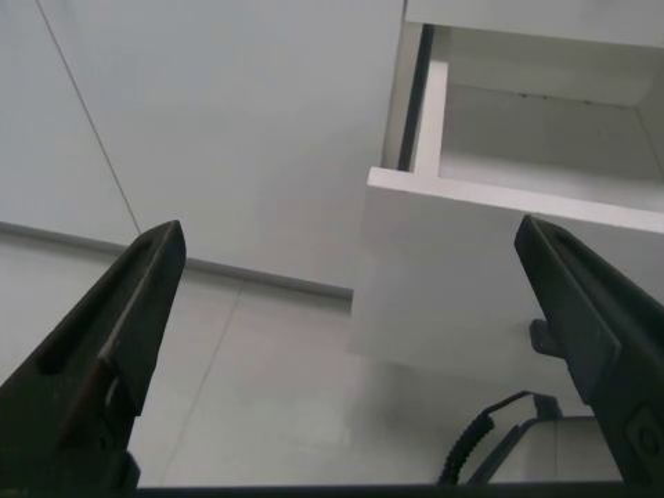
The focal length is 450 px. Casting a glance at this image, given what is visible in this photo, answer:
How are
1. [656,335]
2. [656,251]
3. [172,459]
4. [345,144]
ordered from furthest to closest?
1. [172,459]
2. [345,144]
3. [656,251]
4. [656,335]

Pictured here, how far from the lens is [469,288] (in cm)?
32.1

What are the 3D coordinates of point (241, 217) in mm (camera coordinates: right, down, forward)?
(-141, -47, 689)

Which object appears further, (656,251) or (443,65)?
(443,65)

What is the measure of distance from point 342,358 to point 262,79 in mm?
513

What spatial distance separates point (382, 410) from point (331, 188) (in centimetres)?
40.2

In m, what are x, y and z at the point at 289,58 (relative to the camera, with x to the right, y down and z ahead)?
(-0.046, -0.201, 0.475)

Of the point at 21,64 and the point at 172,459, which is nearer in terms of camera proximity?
the point at 21,64

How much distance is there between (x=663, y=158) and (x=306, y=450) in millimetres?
640

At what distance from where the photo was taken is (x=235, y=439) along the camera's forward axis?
2.396 feet

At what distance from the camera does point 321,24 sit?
442 millimetres

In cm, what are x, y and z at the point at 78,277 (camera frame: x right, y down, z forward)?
(-54.2, 6.1, 93.5)

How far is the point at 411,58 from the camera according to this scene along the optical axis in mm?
450

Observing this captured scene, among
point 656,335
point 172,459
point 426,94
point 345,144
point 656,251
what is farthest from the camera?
point 172,459

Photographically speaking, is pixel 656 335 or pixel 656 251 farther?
pixel 656 251

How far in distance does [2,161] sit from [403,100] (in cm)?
64.6

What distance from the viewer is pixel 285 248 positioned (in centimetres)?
72.2

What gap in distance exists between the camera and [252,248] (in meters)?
0.74

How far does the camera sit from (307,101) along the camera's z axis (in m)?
0.51

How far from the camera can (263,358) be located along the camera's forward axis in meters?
0.81

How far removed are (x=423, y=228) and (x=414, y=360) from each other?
0.18m

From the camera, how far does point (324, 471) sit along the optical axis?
705 millimetres

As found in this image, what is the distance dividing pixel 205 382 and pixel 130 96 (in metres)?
0.49
